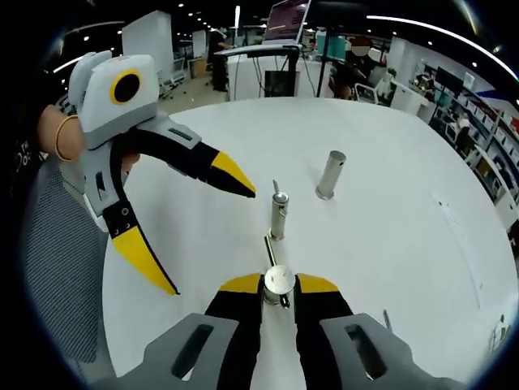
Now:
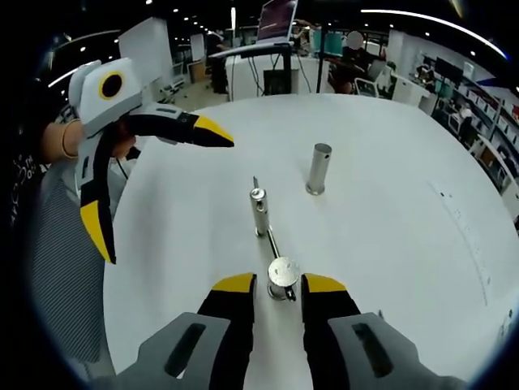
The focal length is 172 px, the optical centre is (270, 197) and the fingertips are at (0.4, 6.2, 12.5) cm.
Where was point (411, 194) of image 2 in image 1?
[412, 203]
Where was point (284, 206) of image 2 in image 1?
[295, 209]
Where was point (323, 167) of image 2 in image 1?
[335, 174]
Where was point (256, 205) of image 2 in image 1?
[278, 209]
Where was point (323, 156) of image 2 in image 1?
[338, 163]
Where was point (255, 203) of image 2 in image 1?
[276, 207]
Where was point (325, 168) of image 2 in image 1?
[337, 175]
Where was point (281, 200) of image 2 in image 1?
[294, 203]
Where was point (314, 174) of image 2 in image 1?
[325, 179]
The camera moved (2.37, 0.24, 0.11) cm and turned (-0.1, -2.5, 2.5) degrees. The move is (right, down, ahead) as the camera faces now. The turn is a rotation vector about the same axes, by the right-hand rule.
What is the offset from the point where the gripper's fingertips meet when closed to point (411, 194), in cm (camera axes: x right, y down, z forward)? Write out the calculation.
In image 1: (412, 203)
Lens distortion: too large to triangulate
Depth by eye ≈ 20.8 cm
Right of the camera ≈ 22.8 cm
Down from the camera ≈ -0.5 cm
Offset = (right, down, depth) - fingertips = (22.8, -0.5, 20.8) - (0.4, 6.2, 12.5) = (22.4, -6.7, 8.3) cm
Between the fingers? no
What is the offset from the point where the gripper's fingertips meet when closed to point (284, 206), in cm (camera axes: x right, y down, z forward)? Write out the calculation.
In image 1: (295, 209)
Lens distortion: small
Corrected for the turn = (295, 209) rotated by (0.1, 2.5, -2.5) degrees = (303, 208)
Shift in x = 303 - 284 = 19 px
Pixels from centre = 303 - 270 = 33 px
Depth = (focal length × move right - pixels from centre × move ahead) / shift = (172 × 2.37 - 33 × 0.11) / 19 = (407.64 - 3.63) / 19 = 404.01 / 19 = 21.3 cm
Right of the camera = (x - centre x) × depth / focal length = (284 - 270) × 21.3 / 172 = 1.7 cm
Down from the camera = (y - centre y) × depth / focal length = (206 - 197) × 21.3 / 172 = 1.1 cm
Offset = (right, down, depth) - fingertips = (1.7, 1.1, 21.3) - (0.4, 6.2, 12.5) = (1.3, -5.1, 8.8) cm
Between the fingers? no
